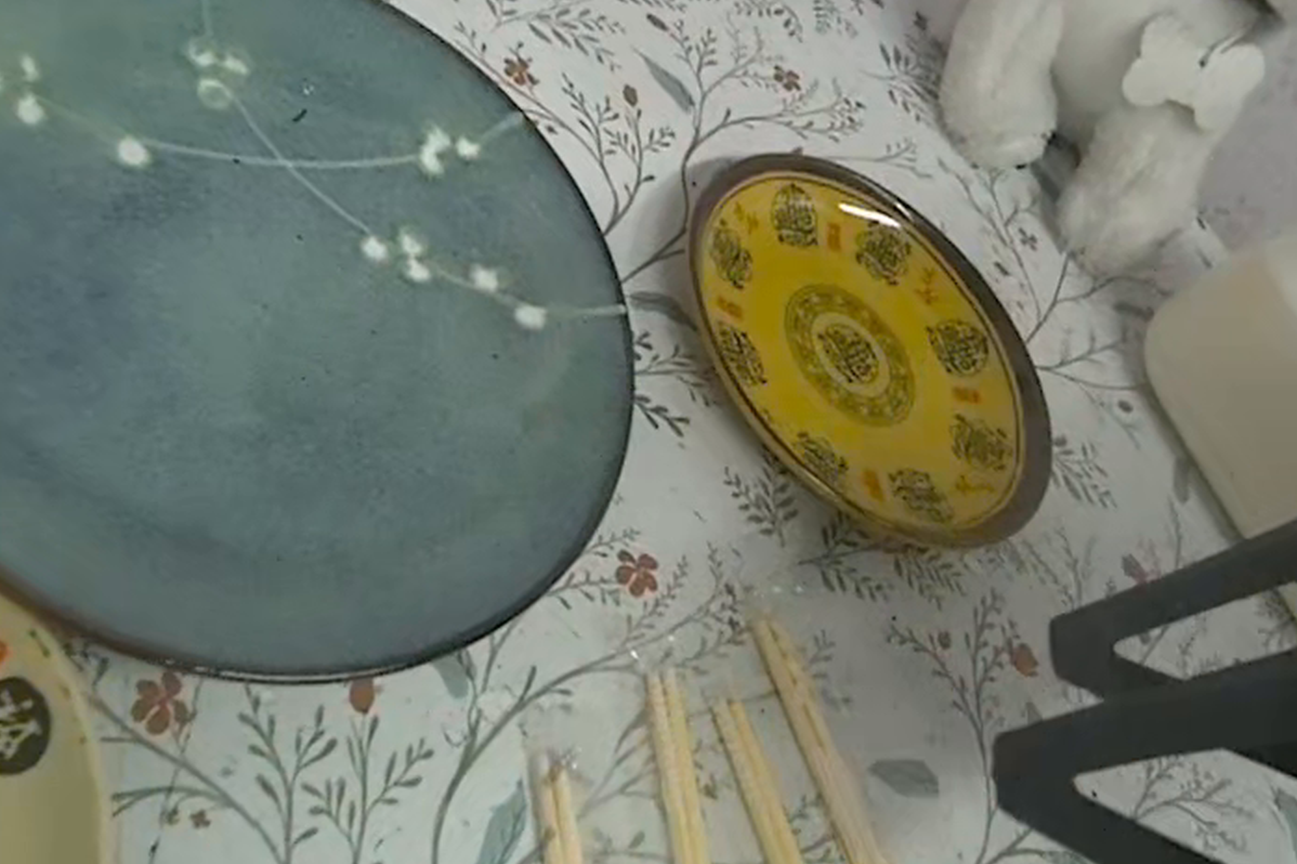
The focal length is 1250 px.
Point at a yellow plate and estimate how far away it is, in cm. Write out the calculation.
Pixel: (861, 333)
Endpoints: (706, 193), (1028, 515)
Apparent size = sqrt((1028 - 706)^2 + (515 - 193)^2) = 455 px
True size: about 15.0 cm
Distance = focal length * true size / apparent size = 1250 * 15.0 / 455 = 41.2 cm
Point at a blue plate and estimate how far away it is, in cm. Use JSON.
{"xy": [192, 264], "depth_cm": 31.4}
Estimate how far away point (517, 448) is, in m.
0.325
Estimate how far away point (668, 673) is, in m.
0.324
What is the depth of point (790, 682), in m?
0.343
